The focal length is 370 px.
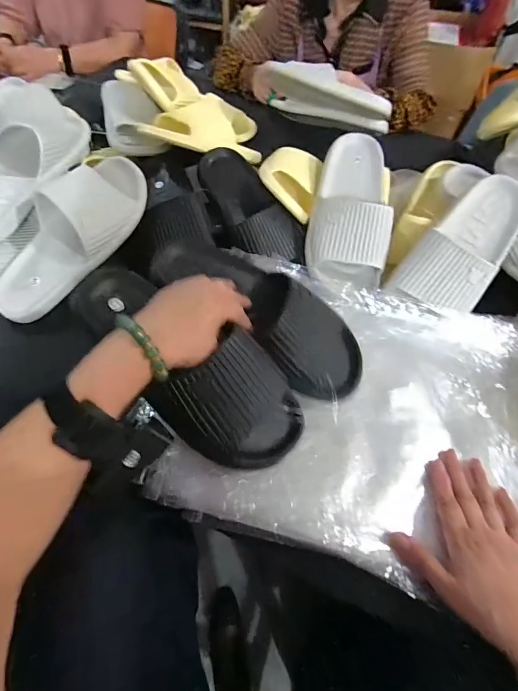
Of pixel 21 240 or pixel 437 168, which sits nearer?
pixel 21 240

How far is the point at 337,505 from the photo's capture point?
15.74 inches

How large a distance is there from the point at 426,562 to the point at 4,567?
0.358 m

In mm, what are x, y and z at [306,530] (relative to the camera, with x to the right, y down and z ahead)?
(45, 180, 382)

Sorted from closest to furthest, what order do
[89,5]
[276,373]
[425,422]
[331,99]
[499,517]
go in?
[276,373], [499,517], [425,422], [331,99], [89,5]

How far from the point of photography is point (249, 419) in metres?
0.352

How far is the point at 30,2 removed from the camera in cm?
109.6

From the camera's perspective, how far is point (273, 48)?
96.4 centimetres

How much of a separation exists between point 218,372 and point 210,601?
0.881 m

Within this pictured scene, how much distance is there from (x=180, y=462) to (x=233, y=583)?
0.772 metres

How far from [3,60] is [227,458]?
1295 millimetres

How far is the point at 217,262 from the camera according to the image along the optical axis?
43.7cm

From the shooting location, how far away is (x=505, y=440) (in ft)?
1.502

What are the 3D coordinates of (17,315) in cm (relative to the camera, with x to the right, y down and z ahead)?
(-32.3, -4.2, 47.5)

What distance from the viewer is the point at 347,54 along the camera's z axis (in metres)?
0.918

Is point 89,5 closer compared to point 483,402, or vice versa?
point 483,402

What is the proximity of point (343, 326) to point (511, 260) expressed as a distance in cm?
30.5

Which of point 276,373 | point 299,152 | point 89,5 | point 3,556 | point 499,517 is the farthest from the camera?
point 89,5

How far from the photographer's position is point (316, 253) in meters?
0.529

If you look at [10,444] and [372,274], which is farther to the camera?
[372,274]

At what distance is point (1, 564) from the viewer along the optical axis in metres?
0.247

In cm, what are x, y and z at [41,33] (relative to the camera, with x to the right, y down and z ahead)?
(-73.9, -105.9, 116.1)

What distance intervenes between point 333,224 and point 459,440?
0.313m
